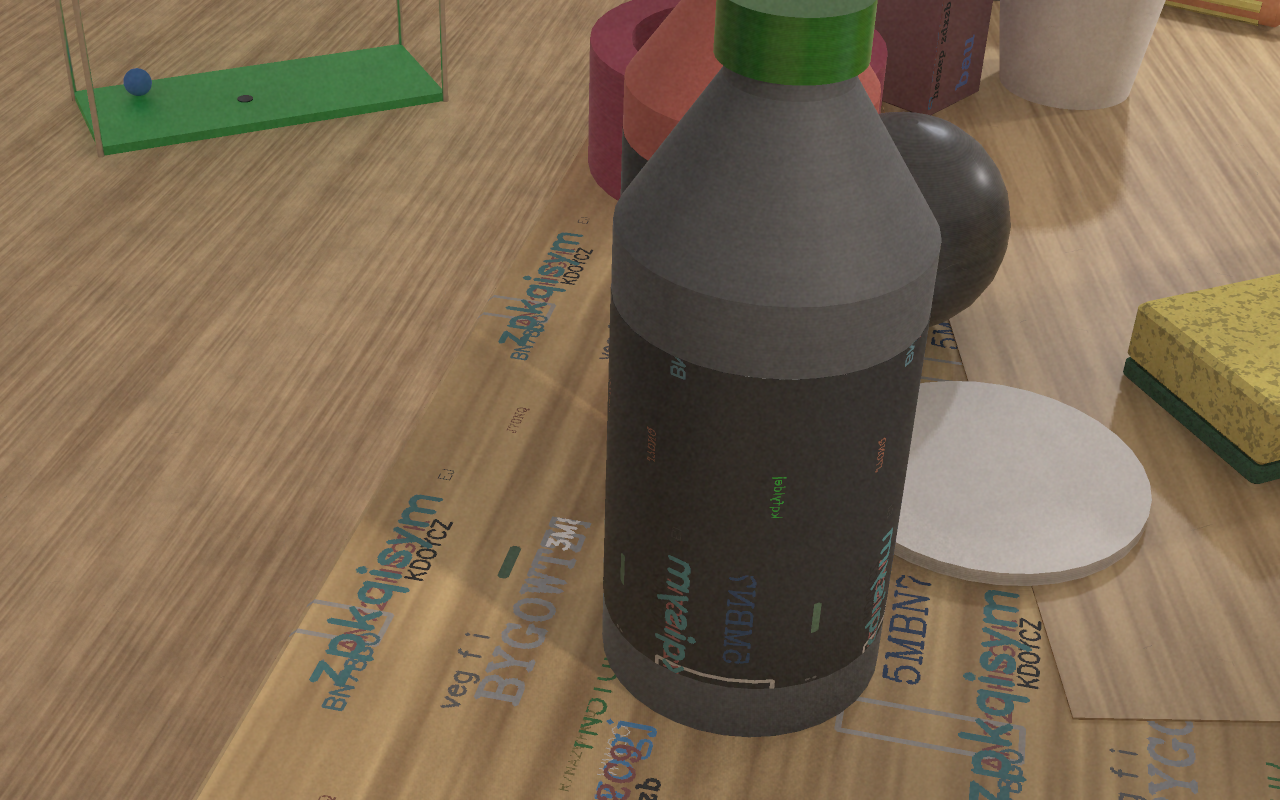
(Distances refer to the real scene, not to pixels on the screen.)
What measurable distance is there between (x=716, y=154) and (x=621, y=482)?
3.12 inches

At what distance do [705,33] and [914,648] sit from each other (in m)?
0.158

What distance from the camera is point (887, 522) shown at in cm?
35.5

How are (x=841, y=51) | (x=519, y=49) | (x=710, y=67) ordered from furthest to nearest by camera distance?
(x=519, y=49), (x=710, y=67), (x=841, y=51)

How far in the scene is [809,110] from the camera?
30.7 cm

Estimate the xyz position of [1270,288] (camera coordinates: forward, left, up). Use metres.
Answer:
(0.494, -0.189, 0.033)

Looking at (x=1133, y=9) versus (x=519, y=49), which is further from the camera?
(x=519, y=49)

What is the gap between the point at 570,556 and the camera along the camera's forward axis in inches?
16.60

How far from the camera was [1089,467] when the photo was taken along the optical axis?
0.453m

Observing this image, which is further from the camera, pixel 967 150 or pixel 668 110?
pixel 967 150

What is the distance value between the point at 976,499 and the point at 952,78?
0.263 metres

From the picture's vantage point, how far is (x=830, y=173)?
1.010 feet

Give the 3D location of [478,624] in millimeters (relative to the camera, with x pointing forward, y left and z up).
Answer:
(399, 39, -54)

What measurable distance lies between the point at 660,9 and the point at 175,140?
1839mm

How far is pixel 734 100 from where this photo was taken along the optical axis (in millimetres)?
310

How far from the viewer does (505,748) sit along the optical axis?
0.366 metres

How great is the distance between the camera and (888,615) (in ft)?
1.335
